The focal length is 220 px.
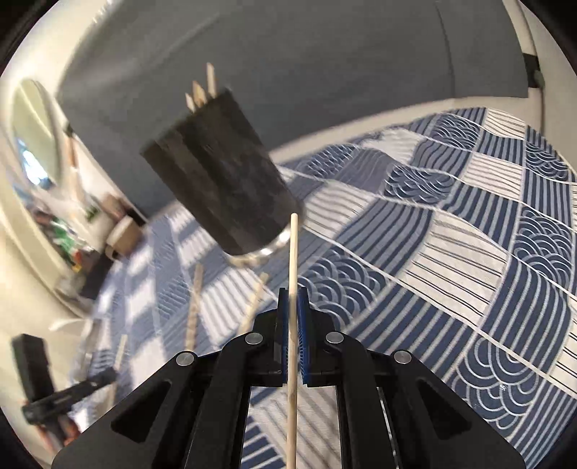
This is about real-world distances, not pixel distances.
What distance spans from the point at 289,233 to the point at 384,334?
0.142m

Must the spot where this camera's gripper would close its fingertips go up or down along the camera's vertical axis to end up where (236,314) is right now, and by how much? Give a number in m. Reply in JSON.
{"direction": "down", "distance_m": 0.032}

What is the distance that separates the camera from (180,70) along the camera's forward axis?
12.01 inches

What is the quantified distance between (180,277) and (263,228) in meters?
0.157

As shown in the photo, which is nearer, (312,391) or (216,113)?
(312,391)

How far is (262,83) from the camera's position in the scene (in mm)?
331

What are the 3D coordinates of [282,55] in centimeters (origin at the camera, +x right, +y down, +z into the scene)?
(-0.9, -32.4, 28.7)

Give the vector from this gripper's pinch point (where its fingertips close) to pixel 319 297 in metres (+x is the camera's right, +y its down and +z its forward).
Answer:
(0.023, 0.007, 0.038)

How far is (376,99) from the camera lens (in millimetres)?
327

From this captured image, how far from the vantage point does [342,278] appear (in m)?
0.169

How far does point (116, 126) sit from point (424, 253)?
68.2 centimetres

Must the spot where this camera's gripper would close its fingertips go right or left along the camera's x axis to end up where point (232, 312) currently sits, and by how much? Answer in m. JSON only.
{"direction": "left", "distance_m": 0.054}

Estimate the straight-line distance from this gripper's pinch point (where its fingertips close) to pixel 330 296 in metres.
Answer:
0.046

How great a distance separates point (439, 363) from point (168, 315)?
0.278m

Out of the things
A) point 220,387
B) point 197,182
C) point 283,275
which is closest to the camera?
point 220,387

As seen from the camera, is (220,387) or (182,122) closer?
(220,387)

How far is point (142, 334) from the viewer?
9.29 inches

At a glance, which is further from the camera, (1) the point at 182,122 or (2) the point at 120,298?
(2) the point at 120,298

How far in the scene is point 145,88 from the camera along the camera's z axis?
0.326 metres

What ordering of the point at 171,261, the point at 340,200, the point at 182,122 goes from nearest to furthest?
the point at 182,122, the point at 340,200, the point at 171,261

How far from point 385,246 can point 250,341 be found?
0.137 m

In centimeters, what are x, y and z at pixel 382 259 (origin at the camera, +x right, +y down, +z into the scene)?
(7.4, 1.5, 16.3)

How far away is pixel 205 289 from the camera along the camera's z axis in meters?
0.238

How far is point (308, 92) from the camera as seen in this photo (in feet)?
1.106

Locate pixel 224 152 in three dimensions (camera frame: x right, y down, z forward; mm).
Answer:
(-53, -73, 169)

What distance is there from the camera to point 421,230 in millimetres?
160

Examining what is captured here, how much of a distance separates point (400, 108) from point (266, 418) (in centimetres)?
48.9
